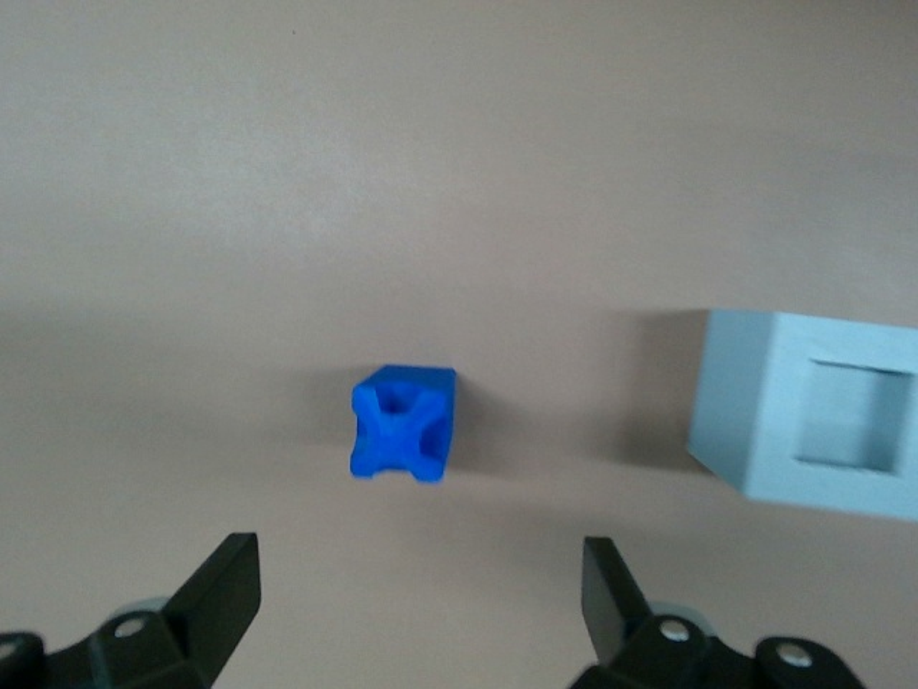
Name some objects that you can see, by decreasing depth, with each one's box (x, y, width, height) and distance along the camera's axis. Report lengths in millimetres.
- light blue box: [688, 310, 230, 210]; 271 mm
- blue plastic cube: [350, 365, 106, 117]; 261 mm

